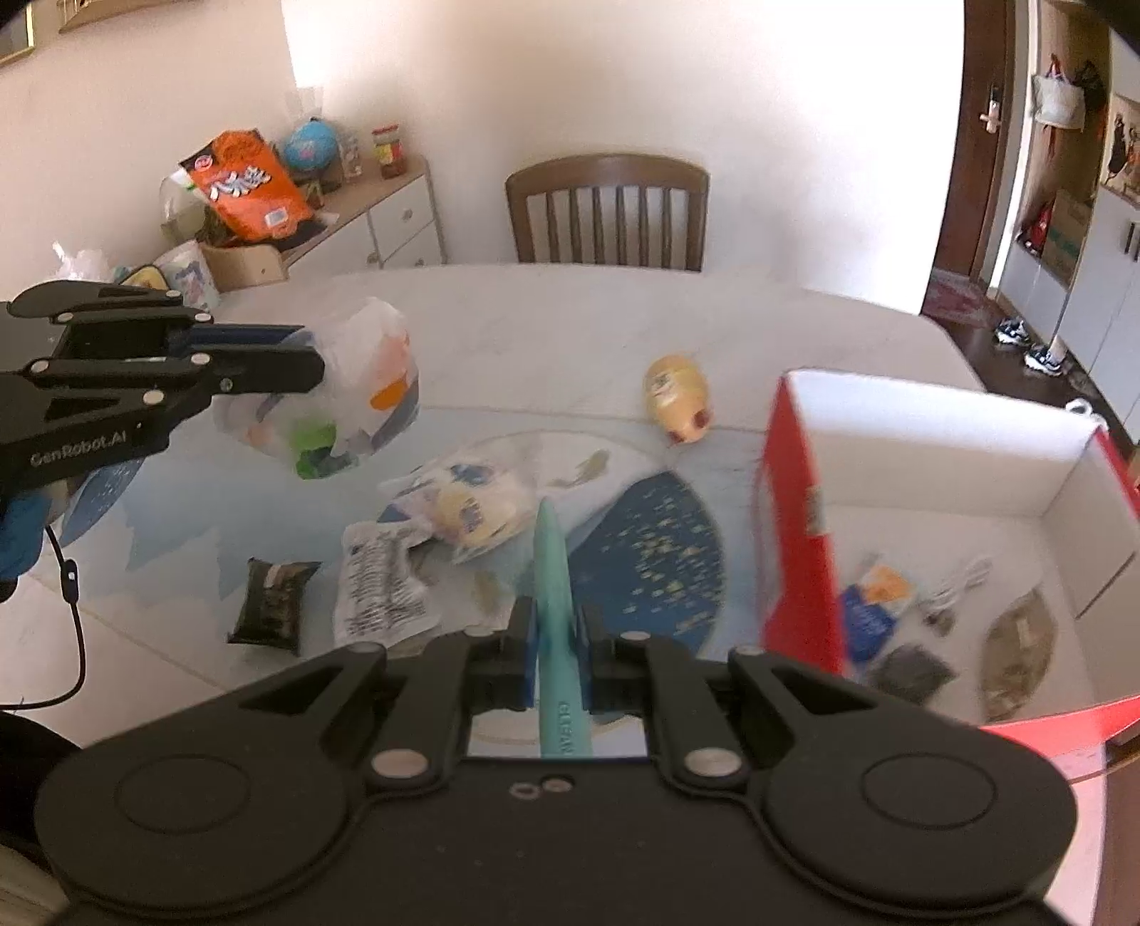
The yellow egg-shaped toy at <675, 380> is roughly 4.8cm across.
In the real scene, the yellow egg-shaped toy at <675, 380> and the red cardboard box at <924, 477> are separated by 20.3cm, point to point.
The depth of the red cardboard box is 31.5cm.
